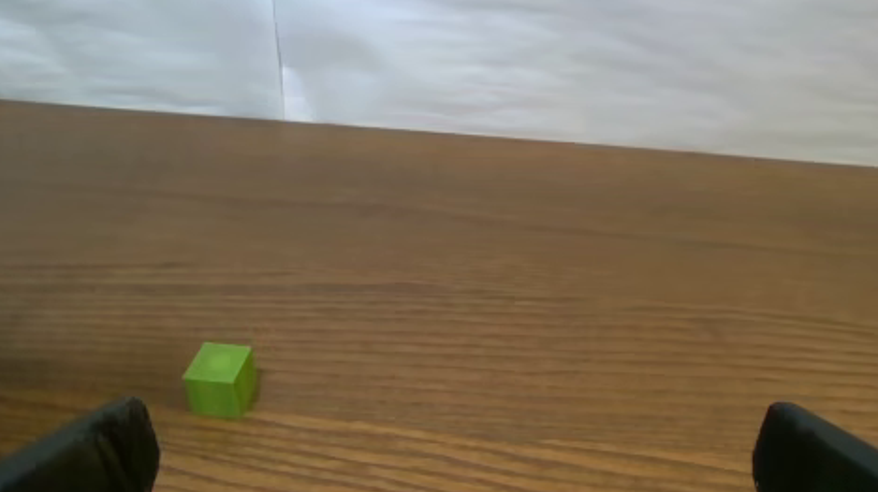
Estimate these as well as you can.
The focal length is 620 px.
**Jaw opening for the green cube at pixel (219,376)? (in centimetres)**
3.4 centimetres

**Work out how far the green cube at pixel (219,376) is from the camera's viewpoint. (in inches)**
11.9 inches

